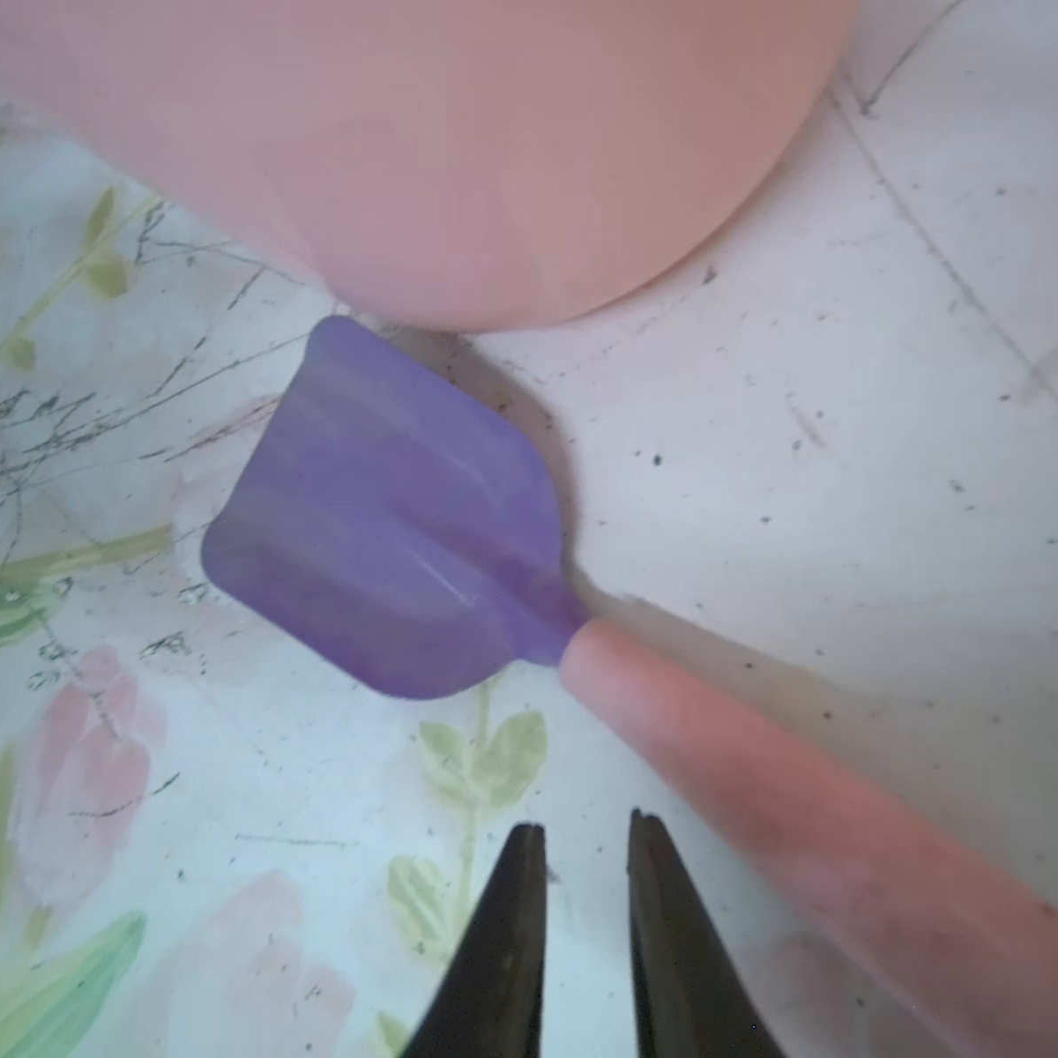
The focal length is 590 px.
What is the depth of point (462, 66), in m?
0.072
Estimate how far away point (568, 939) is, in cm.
13.1
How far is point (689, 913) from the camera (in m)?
0.073
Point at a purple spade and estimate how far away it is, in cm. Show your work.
Position in the image: (384, 534)
Opposite edges: (329, 659), (491, 411)
Span in pixels = √((491 − 329)² + (659 − 411)²) = 296 px
True span ≈ 7.3 cm
Distance = focal length × true span ÷ span in pixels = 590 × 7.3 ÷ 296 = 14.6 cm
